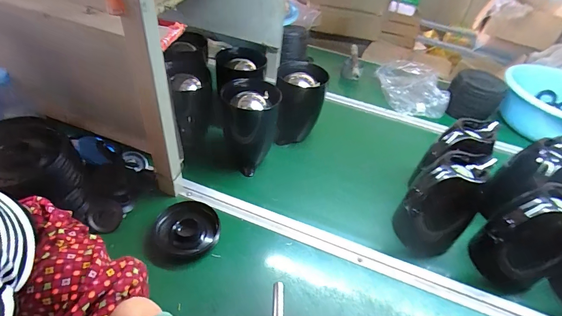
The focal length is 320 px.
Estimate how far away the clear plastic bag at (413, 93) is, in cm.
107.4
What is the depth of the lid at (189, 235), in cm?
60.7
